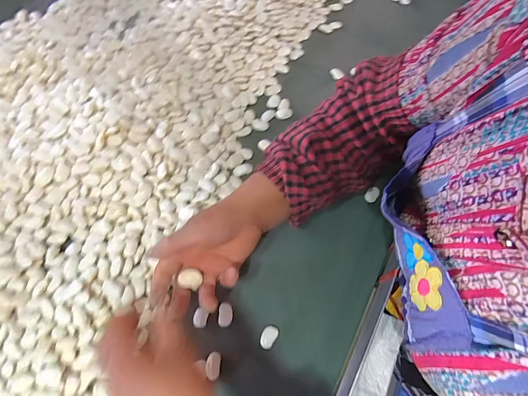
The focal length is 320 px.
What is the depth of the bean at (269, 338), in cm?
36.2
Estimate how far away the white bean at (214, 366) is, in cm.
35.0
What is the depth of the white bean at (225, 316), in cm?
36.9
